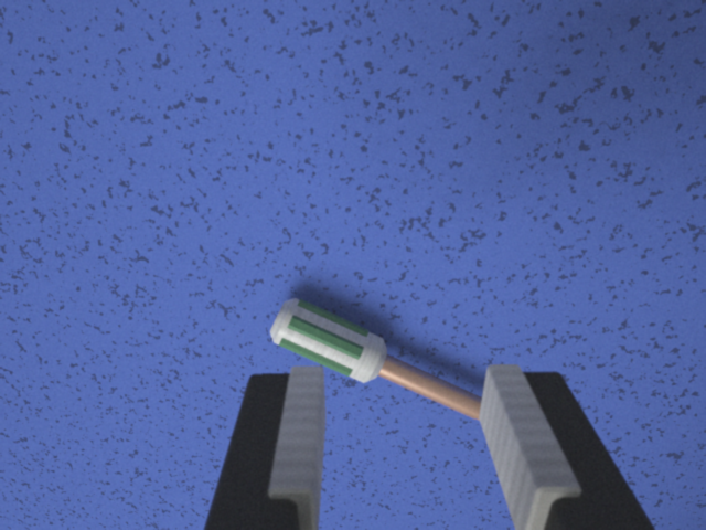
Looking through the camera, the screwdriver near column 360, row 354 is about 0.164 meters away.
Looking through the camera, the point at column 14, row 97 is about 0.157 meters away.
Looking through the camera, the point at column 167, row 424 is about 0.215 meters away.
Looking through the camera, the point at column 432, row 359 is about 0.183 meters away.
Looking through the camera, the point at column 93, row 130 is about 0.159 meters away.
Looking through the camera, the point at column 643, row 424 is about 0.186 meters away.
